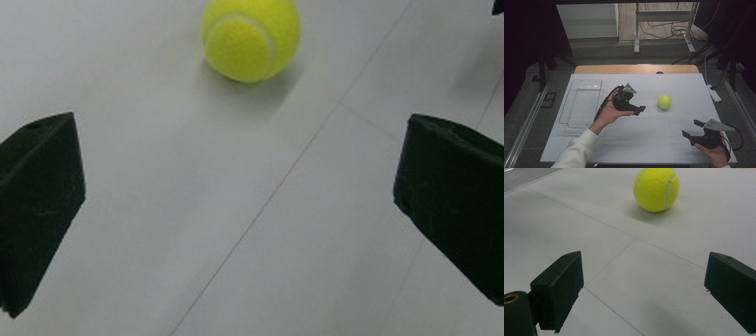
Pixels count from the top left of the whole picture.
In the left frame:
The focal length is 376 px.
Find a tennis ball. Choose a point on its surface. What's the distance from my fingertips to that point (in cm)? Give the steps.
Where the fingertips would meet: at (232, 149), depth: about 10.8 cm
Tennis ball: at (251, 30), depth: about 22.4 cm
Forward = object depth - fingertip depth = 22.4 - 10.8 = 11.6 cm
Right of the fingertips: about 1.6 cm
Down from the fingertips: about -7.7 cm
Total distance = sqrt(forward^2 + right^2 + down^2) = sqrt(11.6^2 + 1.6^2 + (-7.7)^2) = 14.0 cm
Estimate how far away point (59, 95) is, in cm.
25.7
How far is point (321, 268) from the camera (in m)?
0.220
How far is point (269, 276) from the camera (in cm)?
21.6
